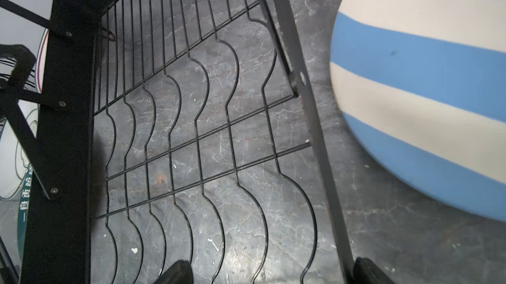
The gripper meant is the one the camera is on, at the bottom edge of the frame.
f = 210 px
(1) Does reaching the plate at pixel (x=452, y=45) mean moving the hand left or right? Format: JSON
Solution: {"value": "right"}
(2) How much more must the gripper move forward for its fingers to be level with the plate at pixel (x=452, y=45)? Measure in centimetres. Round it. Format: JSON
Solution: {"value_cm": 8}
